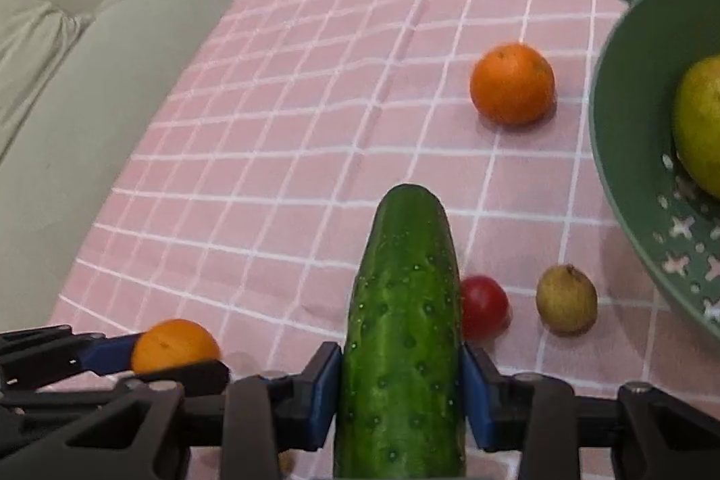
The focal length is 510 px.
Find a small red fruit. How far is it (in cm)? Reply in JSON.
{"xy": [483, 306], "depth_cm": 21.3}
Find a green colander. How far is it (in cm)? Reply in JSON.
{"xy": [646, 184], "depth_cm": 20.2}
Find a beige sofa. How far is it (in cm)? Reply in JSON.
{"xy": [38, 103], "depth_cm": 73.2}
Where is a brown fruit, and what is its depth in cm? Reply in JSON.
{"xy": [568, 299], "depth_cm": 19.7}
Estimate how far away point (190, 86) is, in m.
0.478
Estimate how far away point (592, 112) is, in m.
0.163
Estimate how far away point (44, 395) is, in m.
0.150
